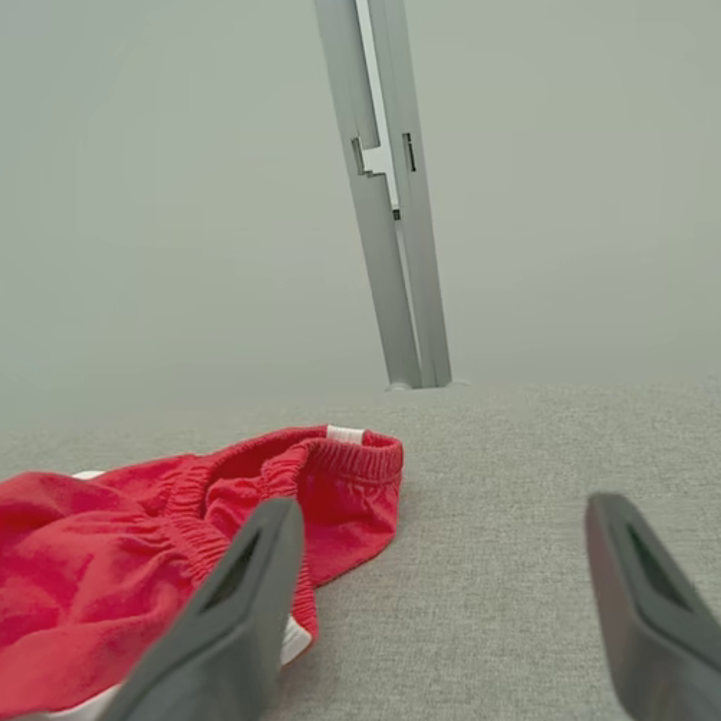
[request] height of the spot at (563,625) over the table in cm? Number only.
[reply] 0.0
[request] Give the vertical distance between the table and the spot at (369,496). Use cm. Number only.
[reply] 2.0
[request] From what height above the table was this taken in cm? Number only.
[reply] 19.9
